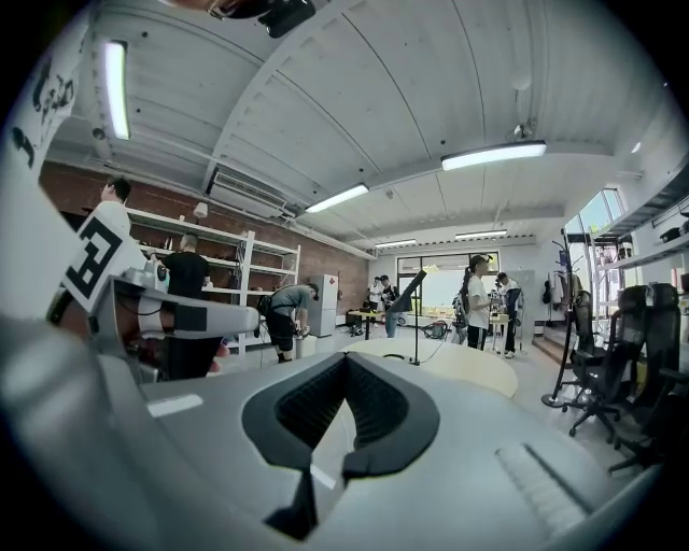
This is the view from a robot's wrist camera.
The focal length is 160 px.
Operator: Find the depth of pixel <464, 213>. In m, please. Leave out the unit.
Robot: 2.63
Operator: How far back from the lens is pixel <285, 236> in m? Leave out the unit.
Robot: 3.28
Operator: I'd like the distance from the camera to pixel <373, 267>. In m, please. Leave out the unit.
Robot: 5.52
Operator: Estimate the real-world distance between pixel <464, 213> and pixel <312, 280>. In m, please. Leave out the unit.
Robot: 3.42
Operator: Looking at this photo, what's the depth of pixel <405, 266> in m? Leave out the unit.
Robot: 4.89
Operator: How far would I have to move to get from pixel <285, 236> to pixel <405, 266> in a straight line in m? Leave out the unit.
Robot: 3.54
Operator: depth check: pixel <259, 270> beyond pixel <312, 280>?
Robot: nope
